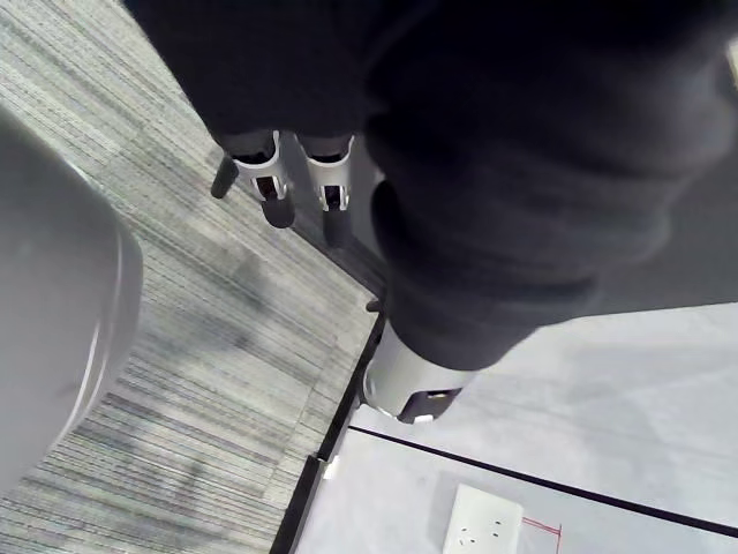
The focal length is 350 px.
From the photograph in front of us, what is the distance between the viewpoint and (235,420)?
1.947 ft

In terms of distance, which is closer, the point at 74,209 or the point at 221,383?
the point at 74,209

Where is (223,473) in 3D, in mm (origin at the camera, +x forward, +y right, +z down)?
(570, -250, 294)

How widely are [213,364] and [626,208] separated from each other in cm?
63.1

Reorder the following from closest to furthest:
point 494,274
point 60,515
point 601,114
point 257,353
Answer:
point 601,114
point 494,274
point 60,515
point 257,353

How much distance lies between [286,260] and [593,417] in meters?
0.56

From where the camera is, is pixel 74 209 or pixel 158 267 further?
pixel 158 267

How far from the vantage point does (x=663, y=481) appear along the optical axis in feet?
1.01

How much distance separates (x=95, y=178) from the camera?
514 mm

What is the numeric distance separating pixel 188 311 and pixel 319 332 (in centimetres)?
24.6

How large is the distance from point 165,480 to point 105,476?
0.251ft

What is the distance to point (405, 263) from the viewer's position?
6.8 centimetres

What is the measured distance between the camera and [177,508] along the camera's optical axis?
0.52m

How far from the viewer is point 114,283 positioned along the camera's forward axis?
0.320 ft

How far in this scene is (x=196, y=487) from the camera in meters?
0.54

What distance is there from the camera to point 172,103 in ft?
1.95

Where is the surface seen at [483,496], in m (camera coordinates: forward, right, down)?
(0.418, 0.126, 0.243)

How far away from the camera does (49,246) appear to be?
0.259 ft

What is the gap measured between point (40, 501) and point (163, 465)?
136 millimetres

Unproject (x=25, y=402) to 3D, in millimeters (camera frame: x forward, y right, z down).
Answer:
(80, -81, 25)

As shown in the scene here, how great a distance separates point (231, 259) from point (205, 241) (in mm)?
50

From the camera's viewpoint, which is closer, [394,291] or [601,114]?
[601,114]

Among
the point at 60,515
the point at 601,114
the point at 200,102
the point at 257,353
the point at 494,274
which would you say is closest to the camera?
the point at 601,114
